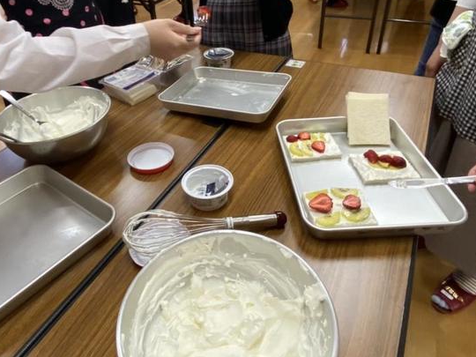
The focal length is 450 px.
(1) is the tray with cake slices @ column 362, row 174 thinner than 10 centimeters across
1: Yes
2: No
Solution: 2
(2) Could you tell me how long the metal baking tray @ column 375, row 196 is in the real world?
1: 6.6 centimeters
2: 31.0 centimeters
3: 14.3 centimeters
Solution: 2
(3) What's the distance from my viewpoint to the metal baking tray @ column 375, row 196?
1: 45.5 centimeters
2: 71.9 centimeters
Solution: 2
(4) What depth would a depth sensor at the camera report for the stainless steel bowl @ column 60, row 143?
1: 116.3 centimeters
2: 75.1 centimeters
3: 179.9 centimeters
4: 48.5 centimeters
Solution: 2
